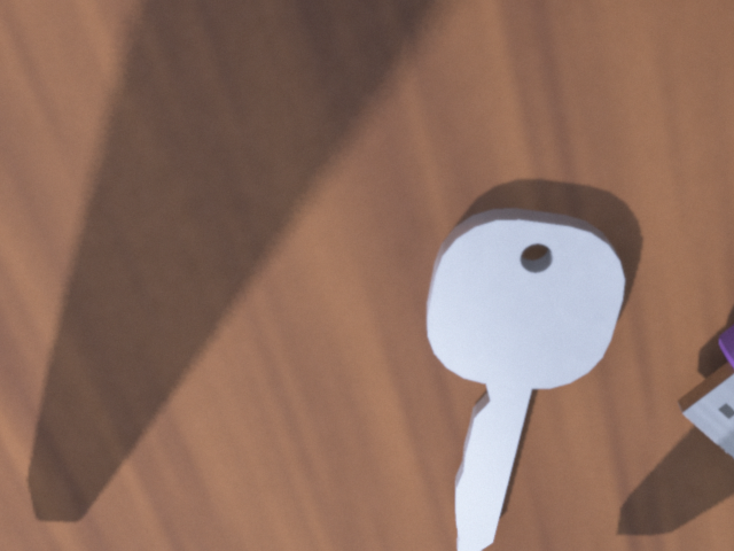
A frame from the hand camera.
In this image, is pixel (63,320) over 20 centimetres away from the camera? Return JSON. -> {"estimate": false}
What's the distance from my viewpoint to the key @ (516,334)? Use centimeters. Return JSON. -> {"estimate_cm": 11.8}
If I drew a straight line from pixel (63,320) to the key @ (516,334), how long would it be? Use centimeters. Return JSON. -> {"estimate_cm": 5.9}
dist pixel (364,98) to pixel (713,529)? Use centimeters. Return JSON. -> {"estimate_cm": 8.3}
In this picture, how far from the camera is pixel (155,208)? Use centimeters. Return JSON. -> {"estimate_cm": 11.5}
